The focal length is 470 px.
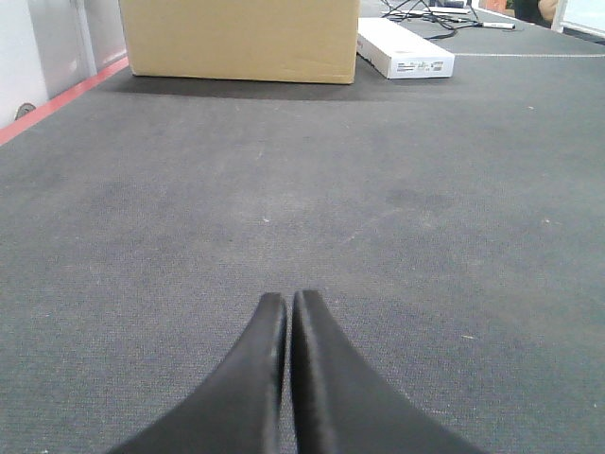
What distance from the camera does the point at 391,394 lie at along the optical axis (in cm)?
7.5

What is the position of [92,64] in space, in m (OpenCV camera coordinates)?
(-0.477, -0.337, 1.126)

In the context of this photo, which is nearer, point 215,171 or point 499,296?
point 499,296

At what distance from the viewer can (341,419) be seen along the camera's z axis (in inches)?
2.59

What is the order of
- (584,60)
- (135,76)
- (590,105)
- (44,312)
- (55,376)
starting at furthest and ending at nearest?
(584,60)
(135,76)
(590,105)
(44,312)
(55,376)

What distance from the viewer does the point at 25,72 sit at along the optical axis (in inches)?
33.49

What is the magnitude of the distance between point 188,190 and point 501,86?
28.67 inches

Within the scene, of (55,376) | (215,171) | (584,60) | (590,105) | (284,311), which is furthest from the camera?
(584,60)

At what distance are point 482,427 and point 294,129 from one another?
0.522m

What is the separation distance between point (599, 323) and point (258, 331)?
347 mm

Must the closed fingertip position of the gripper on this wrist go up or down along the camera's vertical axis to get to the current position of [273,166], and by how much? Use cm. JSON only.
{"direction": "up", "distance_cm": 7.9}

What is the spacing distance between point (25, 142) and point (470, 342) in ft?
2.012

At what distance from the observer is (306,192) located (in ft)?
1.728

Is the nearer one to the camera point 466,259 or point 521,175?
point 466,259

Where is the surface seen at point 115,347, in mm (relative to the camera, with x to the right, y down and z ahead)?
(-119, 96, 317)

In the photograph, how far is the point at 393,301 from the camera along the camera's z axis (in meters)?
0.363

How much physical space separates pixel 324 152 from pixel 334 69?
0.370 metres

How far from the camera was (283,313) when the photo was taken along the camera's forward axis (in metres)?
0.106

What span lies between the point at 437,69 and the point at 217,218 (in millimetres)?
722

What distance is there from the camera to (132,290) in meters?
0.369

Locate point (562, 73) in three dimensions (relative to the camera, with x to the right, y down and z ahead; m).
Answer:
(0.616, -0.301, 1.071)

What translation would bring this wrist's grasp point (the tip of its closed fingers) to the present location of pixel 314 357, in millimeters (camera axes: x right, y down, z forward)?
(4, -2, -35)

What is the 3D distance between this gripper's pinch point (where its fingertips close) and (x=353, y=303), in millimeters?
248

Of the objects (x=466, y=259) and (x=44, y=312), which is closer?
(x=44, y=312)

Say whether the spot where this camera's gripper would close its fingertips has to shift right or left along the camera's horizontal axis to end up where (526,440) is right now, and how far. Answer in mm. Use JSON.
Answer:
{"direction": "right", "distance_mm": 131}

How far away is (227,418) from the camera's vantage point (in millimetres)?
65

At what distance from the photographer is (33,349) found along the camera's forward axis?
315 mm
